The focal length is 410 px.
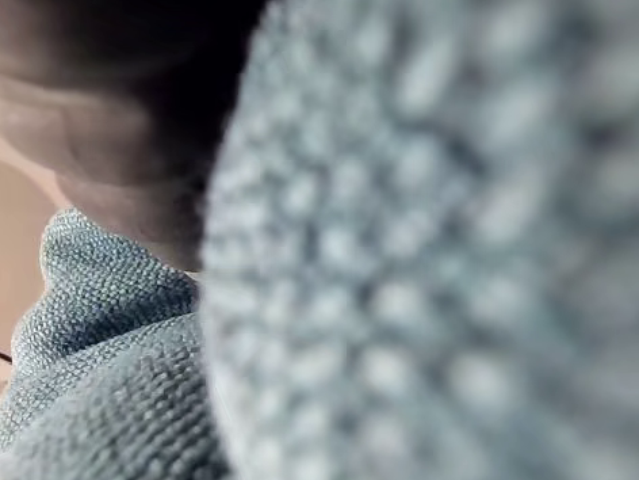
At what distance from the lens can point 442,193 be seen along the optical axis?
0.035m

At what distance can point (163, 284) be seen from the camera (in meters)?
0.081

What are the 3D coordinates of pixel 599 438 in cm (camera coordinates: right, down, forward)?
(2.0, 1.4, 2.8)

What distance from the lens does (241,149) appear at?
4.6cm

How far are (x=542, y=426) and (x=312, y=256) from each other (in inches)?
0.94

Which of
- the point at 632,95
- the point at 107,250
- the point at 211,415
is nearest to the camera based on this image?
the point at 632,95

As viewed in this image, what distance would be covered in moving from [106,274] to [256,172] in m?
0.055

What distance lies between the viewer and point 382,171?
1.47 inches

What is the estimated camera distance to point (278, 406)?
0.041 metres

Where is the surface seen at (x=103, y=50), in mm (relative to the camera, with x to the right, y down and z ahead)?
(-20, -17, 38)

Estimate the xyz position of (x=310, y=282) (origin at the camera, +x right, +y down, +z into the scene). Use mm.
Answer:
(-1, 4, 41)

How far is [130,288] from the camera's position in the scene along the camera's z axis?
0.269 feet

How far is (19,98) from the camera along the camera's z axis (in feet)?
0.147

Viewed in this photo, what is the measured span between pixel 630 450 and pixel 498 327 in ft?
0.038

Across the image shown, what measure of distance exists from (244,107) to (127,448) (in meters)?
0.041

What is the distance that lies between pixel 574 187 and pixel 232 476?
43mm

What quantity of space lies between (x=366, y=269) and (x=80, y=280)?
71 millimetres

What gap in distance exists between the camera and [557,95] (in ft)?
0.098

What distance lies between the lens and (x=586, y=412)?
0.095ft

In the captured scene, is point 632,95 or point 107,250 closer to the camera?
point 632,95

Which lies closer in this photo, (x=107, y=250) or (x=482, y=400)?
(x=482, y=400)

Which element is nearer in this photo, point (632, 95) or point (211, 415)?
point (632, 95)

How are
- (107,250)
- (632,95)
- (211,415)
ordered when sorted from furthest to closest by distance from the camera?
(107,250) > (211,415) > (632,95)
